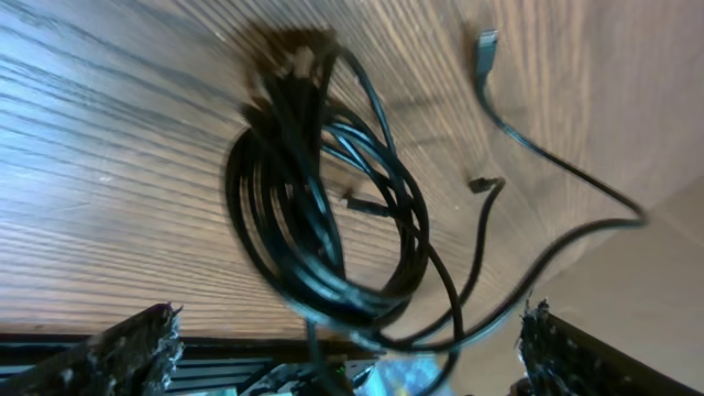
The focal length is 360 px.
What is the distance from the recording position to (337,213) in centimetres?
25.7

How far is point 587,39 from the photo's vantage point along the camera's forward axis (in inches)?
9.50

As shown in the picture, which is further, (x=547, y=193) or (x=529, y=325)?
(x=547, y=193)

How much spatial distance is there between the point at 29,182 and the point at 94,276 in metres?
0.073

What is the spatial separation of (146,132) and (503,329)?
0.878m

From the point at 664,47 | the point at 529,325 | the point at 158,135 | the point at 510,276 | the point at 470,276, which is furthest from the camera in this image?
the point at 510,276

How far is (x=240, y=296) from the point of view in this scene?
0.277 m

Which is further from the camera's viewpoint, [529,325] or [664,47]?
[664,47]

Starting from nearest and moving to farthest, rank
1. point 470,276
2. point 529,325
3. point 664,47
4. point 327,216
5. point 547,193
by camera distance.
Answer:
point 529,325 < point 327,216 < point 664,47 < point 547,193 < point 470,276

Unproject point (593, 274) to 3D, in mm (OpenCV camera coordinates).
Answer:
(527, 166, 778)

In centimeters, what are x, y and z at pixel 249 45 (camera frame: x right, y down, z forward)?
(-4.3, -6.3, 14.6)

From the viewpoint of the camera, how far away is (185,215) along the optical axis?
0.638 ft

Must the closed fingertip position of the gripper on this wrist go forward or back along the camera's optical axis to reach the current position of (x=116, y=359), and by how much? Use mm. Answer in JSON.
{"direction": "back", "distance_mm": 23}

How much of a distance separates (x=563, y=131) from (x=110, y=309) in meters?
0.379

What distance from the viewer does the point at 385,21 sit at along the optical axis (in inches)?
6.50

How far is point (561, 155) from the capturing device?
35.6cm

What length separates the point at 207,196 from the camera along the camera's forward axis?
0.193m

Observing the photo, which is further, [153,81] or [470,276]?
[470,276]

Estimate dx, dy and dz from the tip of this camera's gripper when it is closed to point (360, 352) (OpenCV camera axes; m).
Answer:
(0.010, 0.170, 0.378)

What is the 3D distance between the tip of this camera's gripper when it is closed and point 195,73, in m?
0.116

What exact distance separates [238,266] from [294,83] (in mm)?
148

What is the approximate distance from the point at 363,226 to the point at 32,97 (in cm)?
20.9

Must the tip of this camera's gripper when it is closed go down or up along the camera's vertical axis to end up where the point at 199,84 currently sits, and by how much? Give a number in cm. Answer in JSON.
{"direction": "up", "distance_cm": 8.1}

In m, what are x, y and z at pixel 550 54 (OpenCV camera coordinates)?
(0.131, -0.096, 0.235)

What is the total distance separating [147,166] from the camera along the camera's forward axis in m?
0.164

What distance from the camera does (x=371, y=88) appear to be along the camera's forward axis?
0.186 m

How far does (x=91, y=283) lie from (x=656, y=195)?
34.42 inches
